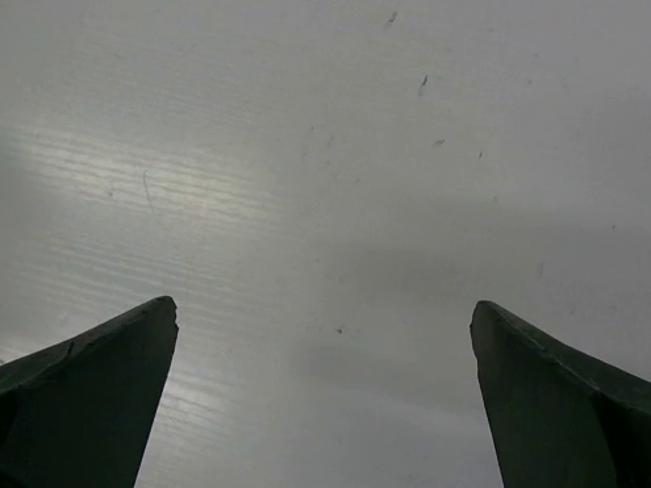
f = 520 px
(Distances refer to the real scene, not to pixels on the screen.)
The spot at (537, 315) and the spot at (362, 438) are 10 cm apart.
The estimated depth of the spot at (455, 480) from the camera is 23 cm.
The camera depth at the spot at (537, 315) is 23 cm.
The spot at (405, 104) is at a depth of 24 cm.
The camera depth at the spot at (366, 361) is 24 cm.
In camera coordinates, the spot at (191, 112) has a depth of 25 cm.
